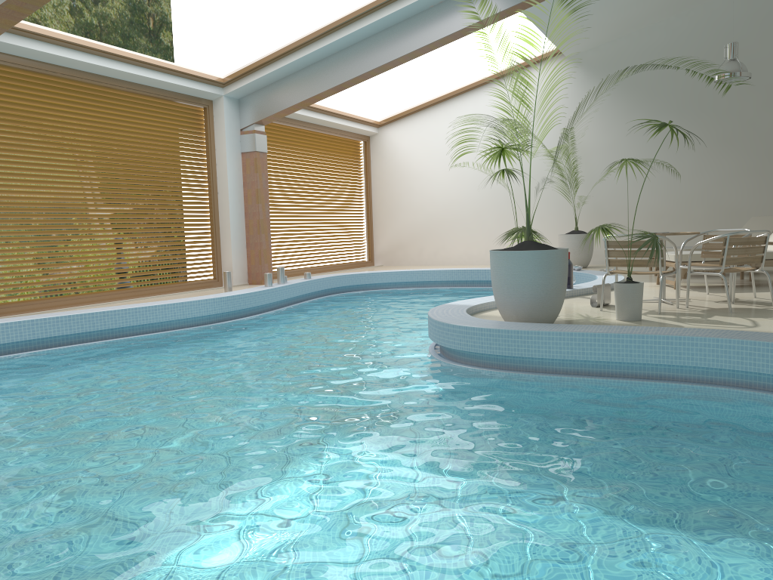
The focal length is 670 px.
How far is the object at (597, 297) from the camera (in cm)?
685.5
